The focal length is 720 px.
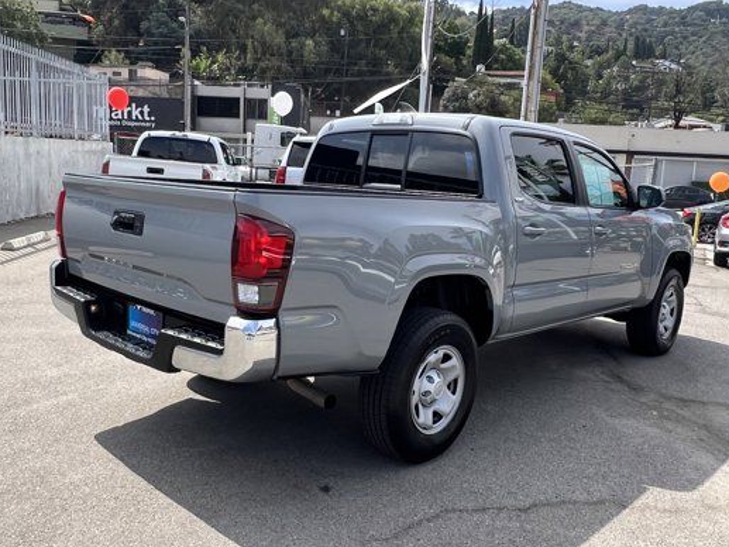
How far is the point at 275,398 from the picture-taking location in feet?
16.3

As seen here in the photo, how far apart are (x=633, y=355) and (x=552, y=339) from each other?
80cm

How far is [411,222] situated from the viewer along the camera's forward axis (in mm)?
3801

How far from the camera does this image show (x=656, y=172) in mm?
44669

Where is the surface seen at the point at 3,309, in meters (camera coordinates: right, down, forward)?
(-3.61, 0.36, 7.06)

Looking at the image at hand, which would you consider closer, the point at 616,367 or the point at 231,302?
the point at 231,302

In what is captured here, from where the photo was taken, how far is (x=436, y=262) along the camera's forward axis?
3926 mm

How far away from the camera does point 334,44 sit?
7086cm

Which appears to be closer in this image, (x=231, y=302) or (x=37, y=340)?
(x=231, y=302)

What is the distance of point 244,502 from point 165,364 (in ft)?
2.57

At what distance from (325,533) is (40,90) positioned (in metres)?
13.5

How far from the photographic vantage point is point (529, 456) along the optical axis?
429cm

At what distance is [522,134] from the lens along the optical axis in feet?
16.1

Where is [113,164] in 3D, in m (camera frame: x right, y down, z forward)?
(-4.45, -1.94, 12.57)

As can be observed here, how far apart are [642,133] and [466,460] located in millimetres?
45012

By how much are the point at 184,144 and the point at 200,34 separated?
63.7m

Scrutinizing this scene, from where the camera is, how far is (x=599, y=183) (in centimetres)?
575

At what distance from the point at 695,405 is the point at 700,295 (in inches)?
220

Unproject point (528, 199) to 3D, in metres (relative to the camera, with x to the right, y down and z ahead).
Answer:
(1.06, -0.48, 4.72)

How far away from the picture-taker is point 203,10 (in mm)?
72476

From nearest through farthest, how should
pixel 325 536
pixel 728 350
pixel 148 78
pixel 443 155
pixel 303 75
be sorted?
1. pixel 325 536
2. pixel 443 155
3. pixel 728 350
4. pixel 148 78
5. pixel 303 75

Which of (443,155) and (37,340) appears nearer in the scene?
(443,155)

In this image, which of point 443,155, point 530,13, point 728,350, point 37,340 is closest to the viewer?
point 443,155
